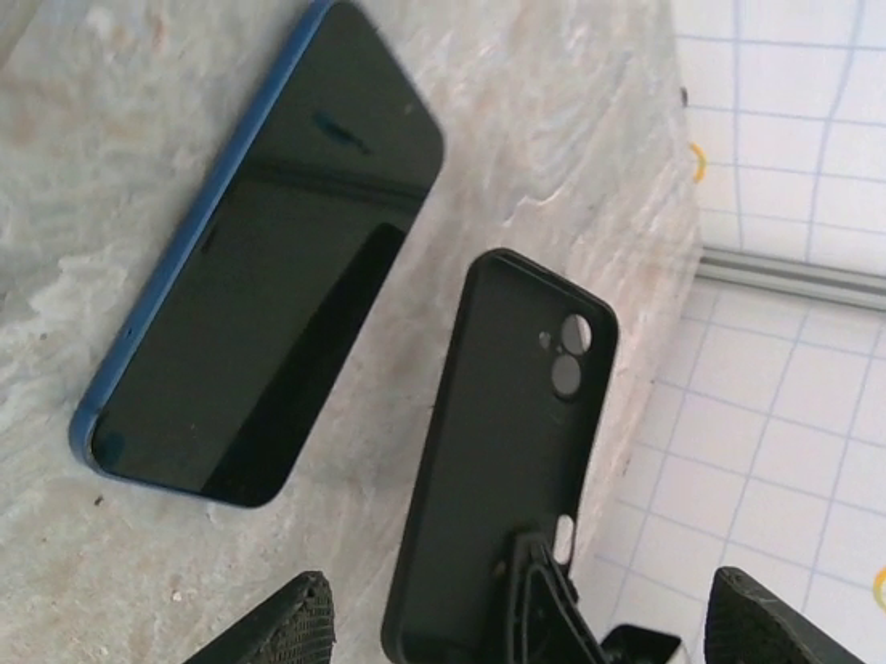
Is the left half of the image free of the blue phone? Answer: No.
Does the left side of the frame lie nearer to the blue phone than the right side does? Answer: Yes.
